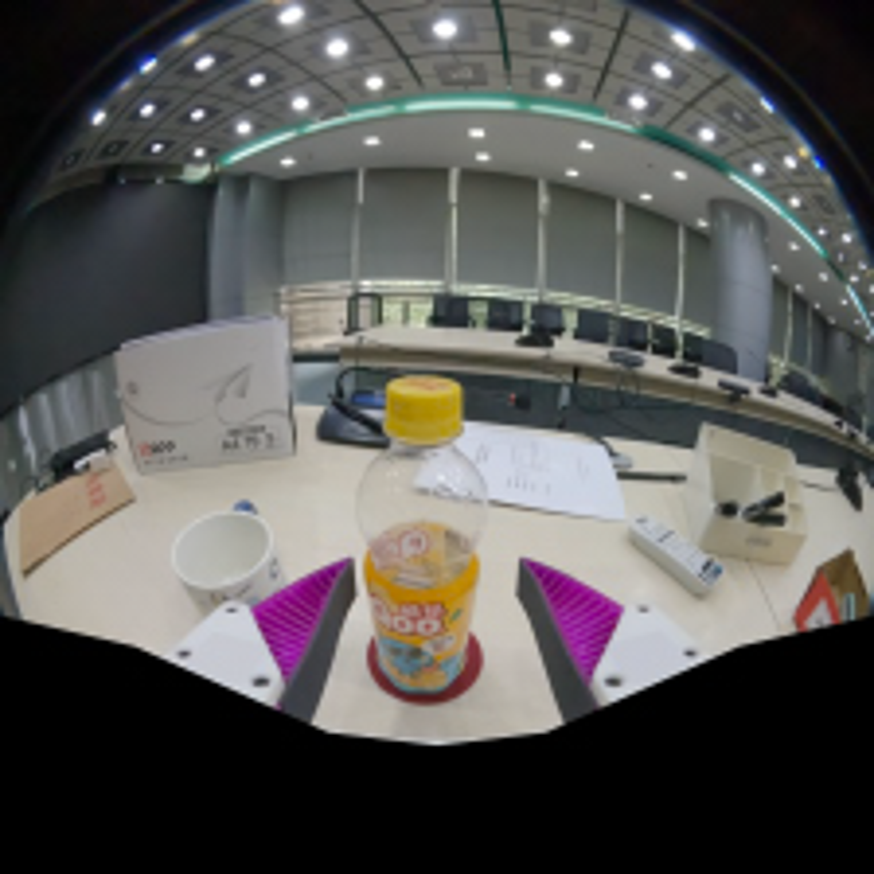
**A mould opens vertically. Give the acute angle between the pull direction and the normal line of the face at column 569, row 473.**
about 4 deg

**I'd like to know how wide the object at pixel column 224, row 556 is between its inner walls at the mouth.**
about 9.0 cm

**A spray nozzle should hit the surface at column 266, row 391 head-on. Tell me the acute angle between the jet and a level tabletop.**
about 2 deg

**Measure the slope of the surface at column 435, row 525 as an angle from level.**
about 69 deg

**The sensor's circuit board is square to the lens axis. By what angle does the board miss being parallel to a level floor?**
about 66 deg

